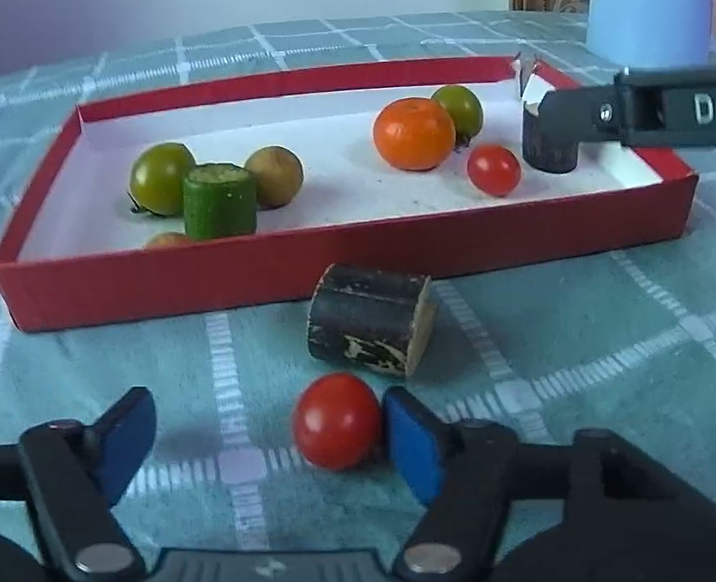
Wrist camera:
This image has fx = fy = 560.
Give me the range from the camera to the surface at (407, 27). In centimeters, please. 61.2 centimeters.
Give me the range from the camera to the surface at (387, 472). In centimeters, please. 15.6 centimeters.
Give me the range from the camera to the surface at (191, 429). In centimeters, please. 16.8 centimeters.
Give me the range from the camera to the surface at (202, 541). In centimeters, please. 13.6 centimeters.
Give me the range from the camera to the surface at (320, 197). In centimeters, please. 28.0 centimeters.
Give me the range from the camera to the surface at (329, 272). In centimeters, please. 18.1 centimeters.
